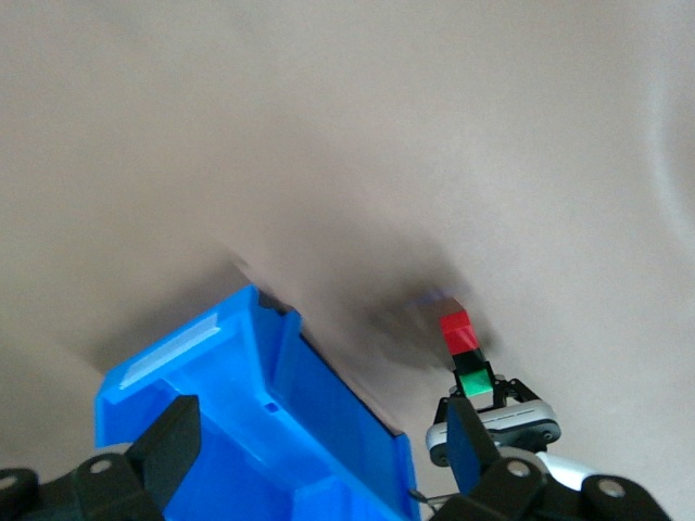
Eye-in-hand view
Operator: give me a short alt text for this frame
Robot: A wrist camera view of a blue plastic bin and some small colored blocks on a pale surface.
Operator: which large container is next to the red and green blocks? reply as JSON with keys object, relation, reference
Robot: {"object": "blue bin", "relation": "next to", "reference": "red and green blocks"}
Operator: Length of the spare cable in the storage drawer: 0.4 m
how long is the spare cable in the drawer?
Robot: The spare cable is 0.4 m long.
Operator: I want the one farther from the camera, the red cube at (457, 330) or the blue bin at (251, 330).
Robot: red cube
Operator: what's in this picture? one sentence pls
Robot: Black gripper parts sit along the bottom edge, with a blue bin on the left and a red block, a green block and a grey and black mechanism on the right, all against a plain light surface.
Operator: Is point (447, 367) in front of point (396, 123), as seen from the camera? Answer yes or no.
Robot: no
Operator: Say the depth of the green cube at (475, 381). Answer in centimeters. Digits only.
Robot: 46.1
